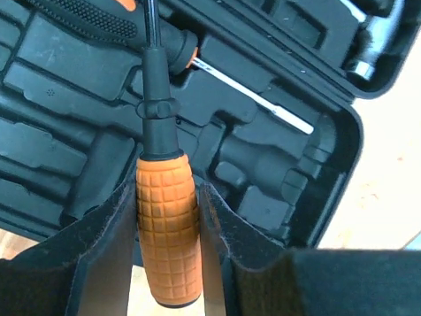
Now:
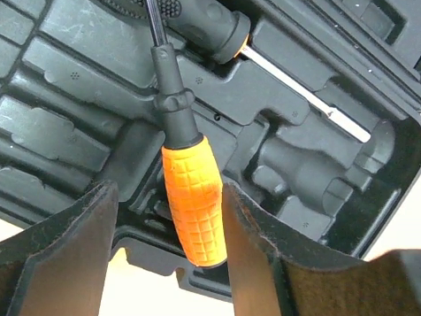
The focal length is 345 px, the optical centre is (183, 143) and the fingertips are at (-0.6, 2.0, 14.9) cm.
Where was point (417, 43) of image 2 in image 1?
[340, 47]
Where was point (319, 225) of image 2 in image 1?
[280, 211]
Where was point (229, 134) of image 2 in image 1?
[190, 135]
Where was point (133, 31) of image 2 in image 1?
[98, 52]
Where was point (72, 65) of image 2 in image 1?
[47, 84]
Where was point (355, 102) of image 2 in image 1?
[296, 99]
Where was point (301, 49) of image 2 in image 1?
[243, 57]
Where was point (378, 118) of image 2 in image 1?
[319, 112]
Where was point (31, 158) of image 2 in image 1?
[15, 168]
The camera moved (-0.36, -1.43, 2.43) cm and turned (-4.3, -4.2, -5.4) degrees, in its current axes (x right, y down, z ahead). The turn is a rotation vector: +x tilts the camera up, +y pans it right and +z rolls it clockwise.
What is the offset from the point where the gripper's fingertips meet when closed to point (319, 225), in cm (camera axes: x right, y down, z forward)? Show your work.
Match in image 1: (280, 211)
Lens distortion: small
Without the rotation = (280, 211) rotated by (4.3, 4.2, 5.4) degrees = (301, 196)
Disparity in y = 196 - 225 = -29 px
Pixels from centre = 196 - 143 = 53 px
Depth = (focal length × move down - pixels from centre × move ahead) / disparity = (345 × (-1.43) - 53 × 2.43) / (-29) = (-493.35 - 128.79) / (-29) = -622.14 / (-29) = 21.5 cm
Right of the camera = (x - centre x) × depth / focal length = (319 - 183) × 21.5 / 345 = 8.5 cm
Down from the camera = (y - centre y) × depth / focal length = (225 - 143) × 21.5 / 345 = 5.1 cm
Offset = (right, down, depth) - fingertips = (8.5, 5.1, 21.5) - (-0.6, 2.0, 14.9) = (9.1, 3.1, 6.6) cm
Would closing now pinch that exact spot? no
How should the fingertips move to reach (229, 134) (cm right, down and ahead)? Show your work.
Match in image 1: (190, 135)
Lens distortion: small
Without the rotation = (190, 135) rotated by (4.3, 4.2, 5.4) degrees = (217, 111)
Disparity in y = 111 - 134 = -23 px
Pixels from centre = 111 - 143 = -32 px
Depth = (focal length × move down - pixels from centre × move ahead) / disparity = (345 × (-1.43) - (-32) × 2.43) / (-23) = (-493.35 - (-77.76)) / (-23) = -415.59 / (-23) = 18.1 cm
Right of the camera = (x - centre x) × depth / focal length = (229 - 183) × 18.1 / 345 = 2.4 cm
Down from the camera = (y - centre y) × depth / focal length = (134 - 143) × 18.1 / 345 = -0.5 cm
Offset = (right, down, depth) - fingertips = (2.4, -0.5, 18.1) - (-0.6, 2.0, 14.9) = (3.0, -2.5, 3.2) cm
Would closing now pinch that exact spot? no
